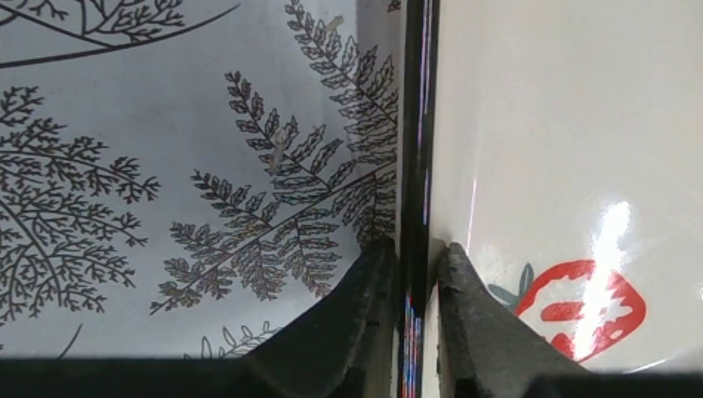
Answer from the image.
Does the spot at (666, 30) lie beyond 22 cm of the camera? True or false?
false
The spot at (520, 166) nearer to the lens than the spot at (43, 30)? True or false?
false
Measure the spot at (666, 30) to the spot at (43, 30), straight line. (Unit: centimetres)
About 13 cm.
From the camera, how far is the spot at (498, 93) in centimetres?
About 14 cm from the camera.
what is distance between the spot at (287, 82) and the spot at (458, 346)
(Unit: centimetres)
Somewhere around 6 cm.
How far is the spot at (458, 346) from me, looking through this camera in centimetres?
Around 9 cm.
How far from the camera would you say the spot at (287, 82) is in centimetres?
12 cm.
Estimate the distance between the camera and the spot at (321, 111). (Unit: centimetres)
Estimated at 13 cm.
